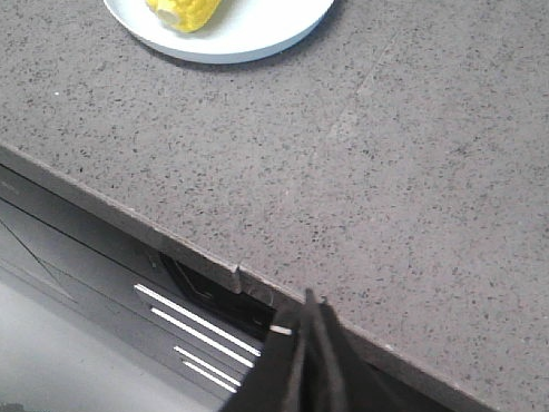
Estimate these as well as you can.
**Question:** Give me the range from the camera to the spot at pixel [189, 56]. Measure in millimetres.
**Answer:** 388 mm

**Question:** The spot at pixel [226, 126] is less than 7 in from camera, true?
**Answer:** No

